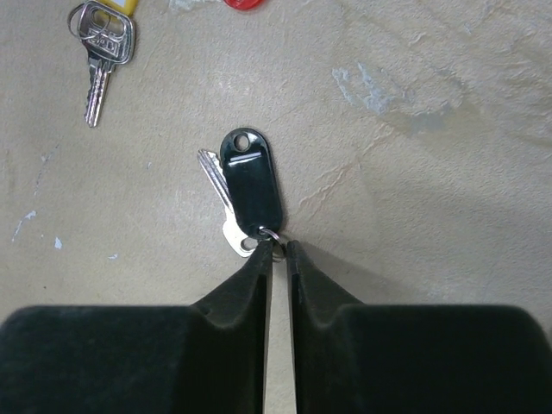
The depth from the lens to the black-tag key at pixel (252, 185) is 147mm.
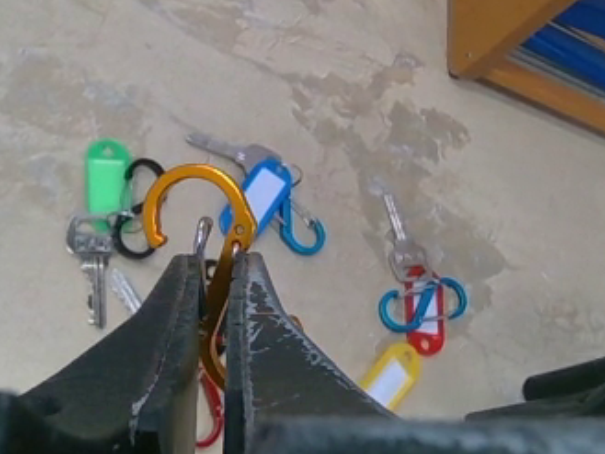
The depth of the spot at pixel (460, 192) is 444mm.
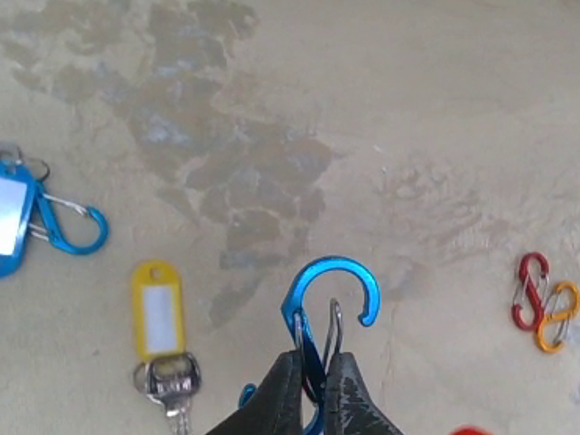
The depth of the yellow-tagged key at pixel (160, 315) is 281mm.
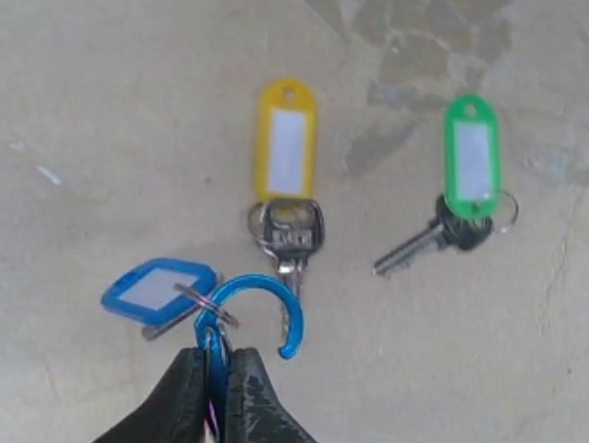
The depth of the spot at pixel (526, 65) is 284mm.
